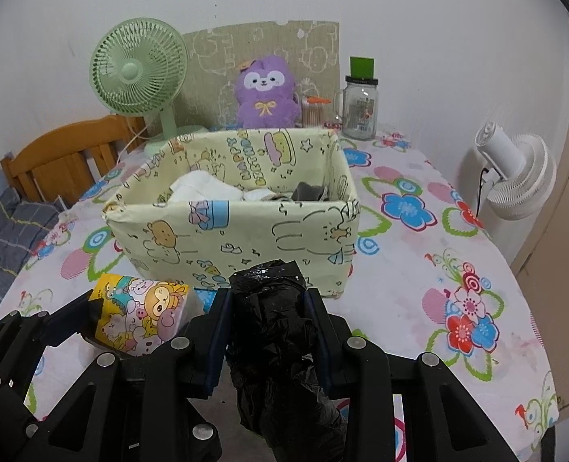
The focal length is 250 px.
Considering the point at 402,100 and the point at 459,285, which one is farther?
the point at 402,100

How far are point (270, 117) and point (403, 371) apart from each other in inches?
19.90

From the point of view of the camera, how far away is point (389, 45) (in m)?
0.462

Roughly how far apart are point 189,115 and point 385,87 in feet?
1.763

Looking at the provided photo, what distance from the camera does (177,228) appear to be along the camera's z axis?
158 millimetres

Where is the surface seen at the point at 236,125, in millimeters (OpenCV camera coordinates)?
(-122, -280, 609)

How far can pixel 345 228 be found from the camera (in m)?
0.153

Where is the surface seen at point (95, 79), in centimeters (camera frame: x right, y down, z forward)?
(-37.4, -31.0, 32.3)

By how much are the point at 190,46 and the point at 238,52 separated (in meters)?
0.132

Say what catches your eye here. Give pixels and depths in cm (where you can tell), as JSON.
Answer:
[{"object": "tissue pack", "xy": [140, 311], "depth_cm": 11.4}, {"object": "white fan", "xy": [519, 174]}, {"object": "floral tablecloth", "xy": [430, 279], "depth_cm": 21.6}, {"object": "crumpled black plastic bag", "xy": [272, 344], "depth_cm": 9.6}]

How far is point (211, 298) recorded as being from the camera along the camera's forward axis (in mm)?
208

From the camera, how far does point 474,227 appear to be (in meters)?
0.271

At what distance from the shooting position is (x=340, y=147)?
0.703 feet

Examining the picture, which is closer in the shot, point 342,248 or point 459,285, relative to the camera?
point 342,248

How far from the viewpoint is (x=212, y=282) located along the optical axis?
0.200 meters

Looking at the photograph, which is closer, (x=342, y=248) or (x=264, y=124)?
(x=342, y=248)

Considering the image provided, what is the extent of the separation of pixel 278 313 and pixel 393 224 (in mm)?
226

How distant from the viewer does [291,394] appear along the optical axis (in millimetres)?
86
